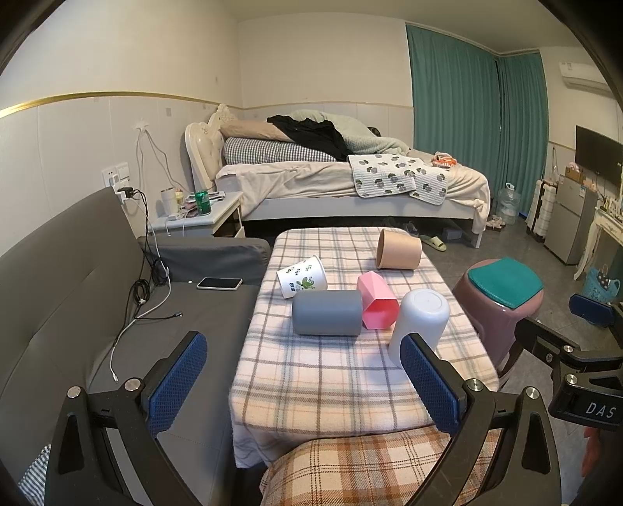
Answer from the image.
Q: In the real world, how wide is the grey cup seen at (x=327, y=311)?
A: Roughly 0.067 metres
Q: Please tell me how long the grey cup seen at (x=327, y=311) is.
A: Roughly 0.100 metres
Q: Distance of the phone seen at (x=208, y=283) from the lens?
A: Roughly 0.848 metres
Q: Compare the depth of the grey cup seen at (x=327, y=311) and the beige cup seen at (x=396, y=250); which is closer to the camera?
A: The grey cup
Q: Report the point-to-point distance between the phone seen at (x=208, y=283) and the grey cup seen at (x=327, y=311).
A: Roughly 0.639 metres
